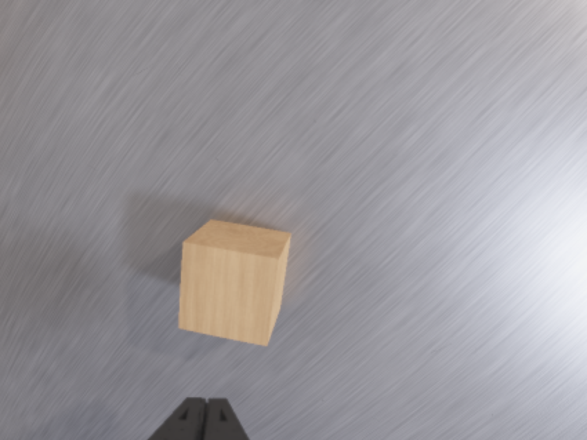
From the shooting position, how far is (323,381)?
0.19 m

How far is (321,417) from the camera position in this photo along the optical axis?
0.19 metres

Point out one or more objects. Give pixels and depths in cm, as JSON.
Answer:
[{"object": "block", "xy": [232, 280], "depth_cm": 14.8}]

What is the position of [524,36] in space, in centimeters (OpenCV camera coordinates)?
(8.5, -7.0, 14.7)

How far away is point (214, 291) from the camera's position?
15.0 centimetres

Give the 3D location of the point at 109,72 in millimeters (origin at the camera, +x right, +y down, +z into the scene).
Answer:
(-74, -60, 169)

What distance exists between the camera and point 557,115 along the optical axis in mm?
152

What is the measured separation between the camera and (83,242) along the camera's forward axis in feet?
0.62

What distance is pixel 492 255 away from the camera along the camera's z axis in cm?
16.8

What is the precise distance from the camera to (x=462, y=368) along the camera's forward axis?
18.1cm

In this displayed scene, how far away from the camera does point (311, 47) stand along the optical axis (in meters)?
0.16
